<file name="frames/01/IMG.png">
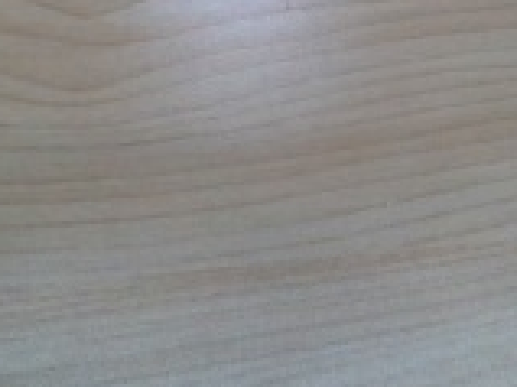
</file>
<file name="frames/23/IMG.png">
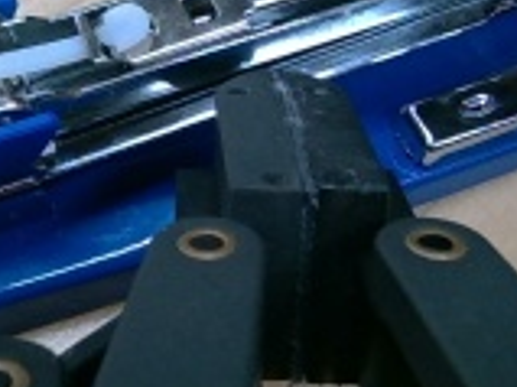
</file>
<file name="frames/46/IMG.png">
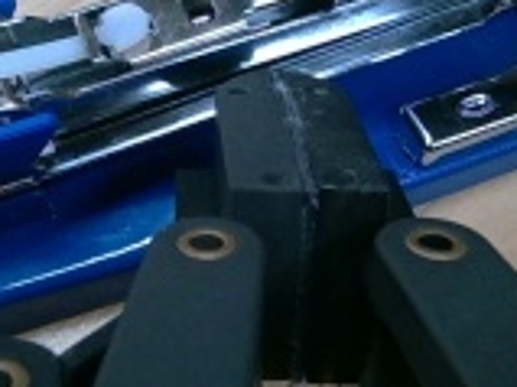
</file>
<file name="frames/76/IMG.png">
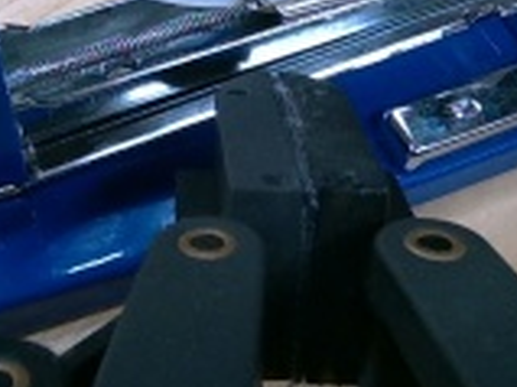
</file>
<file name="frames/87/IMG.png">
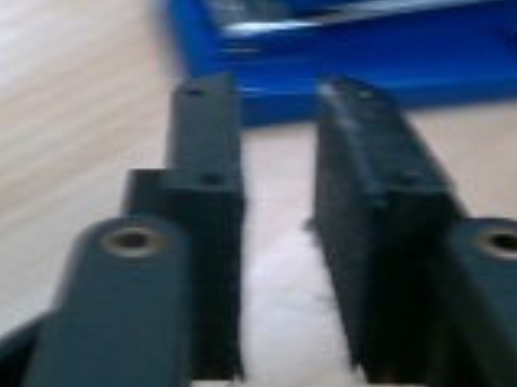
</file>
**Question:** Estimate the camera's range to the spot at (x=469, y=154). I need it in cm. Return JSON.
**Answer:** {"estimate_cm": 17}

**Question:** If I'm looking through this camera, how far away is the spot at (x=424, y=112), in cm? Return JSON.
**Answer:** {"estimate_cm": 18}

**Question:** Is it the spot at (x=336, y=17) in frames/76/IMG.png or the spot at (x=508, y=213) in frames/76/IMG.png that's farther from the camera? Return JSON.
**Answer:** {"estimate": "spot at (x=508, y=213) in frames/76/IMG.png"}

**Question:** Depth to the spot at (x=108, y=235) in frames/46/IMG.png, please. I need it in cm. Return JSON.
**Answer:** {"estimate_cm": 10}

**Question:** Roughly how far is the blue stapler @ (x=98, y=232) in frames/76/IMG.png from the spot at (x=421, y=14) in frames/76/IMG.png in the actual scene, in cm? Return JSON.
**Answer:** {"estimate_cm": 6}

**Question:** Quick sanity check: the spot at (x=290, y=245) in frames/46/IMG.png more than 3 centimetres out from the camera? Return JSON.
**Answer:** {"estimate": true}

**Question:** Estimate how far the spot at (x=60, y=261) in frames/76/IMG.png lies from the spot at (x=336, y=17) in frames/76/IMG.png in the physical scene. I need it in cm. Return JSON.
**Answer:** {"estimate_cm": 6}

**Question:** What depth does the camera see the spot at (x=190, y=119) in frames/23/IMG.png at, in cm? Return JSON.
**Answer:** {"estimate_cm": 10}

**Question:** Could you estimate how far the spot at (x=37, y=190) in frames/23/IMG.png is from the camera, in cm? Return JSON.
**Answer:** {"estimate_cm": 10}

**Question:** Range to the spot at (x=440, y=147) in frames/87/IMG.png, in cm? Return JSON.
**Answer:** {"estimate_cm": 17}

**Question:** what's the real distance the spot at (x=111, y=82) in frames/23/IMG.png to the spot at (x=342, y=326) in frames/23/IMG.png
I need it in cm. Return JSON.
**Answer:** {"estimate_cm": 5}

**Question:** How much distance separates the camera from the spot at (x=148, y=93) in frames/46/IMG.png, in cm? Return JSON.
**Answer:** {"estimate_cm": 10}

